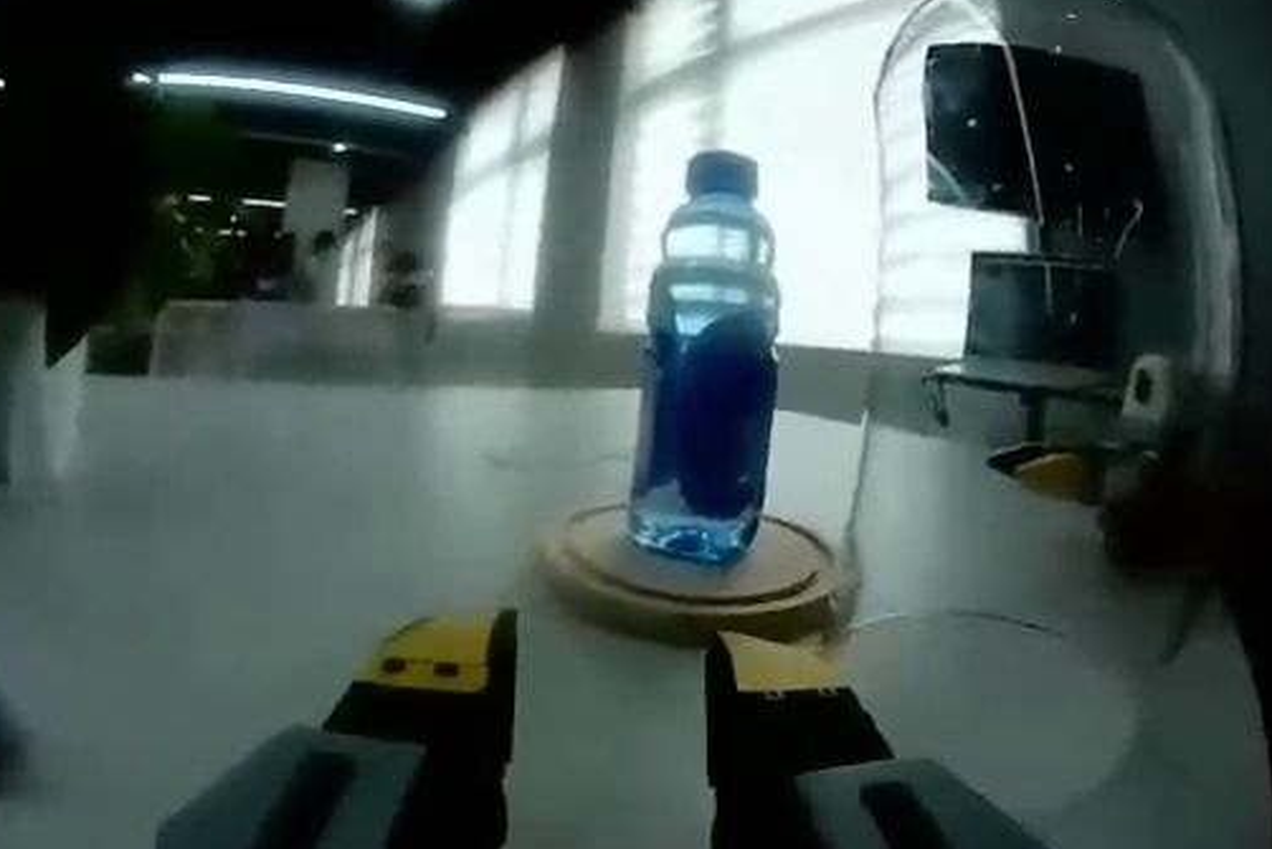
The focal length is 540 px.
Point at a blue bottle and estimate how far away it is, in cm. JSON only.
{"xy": [713, 290], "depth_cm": 24.8}
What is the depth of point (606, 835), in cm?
11.1
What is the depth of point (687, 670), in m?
0.203
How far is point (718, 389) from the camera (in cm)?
25.6
